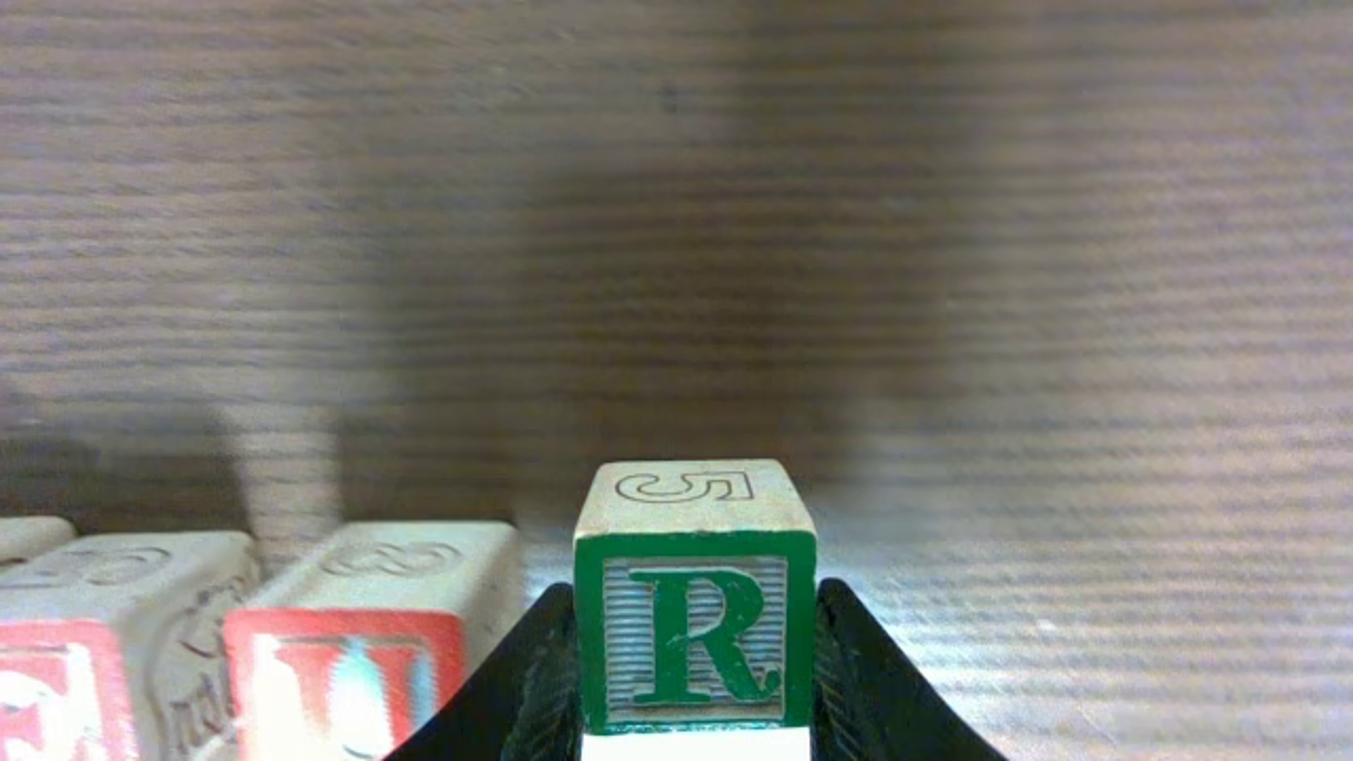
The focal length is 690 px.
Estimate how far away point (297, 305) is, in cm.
11.0
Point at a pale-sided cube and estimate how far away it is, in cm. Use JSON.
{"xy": [364, 633], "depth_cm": 8.6}
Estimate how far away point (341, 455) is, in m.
0.11
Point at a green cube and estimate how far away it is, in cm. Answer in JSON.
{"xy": [692, 537], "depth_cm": 8.1}
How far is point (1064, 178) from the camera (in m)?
0.10
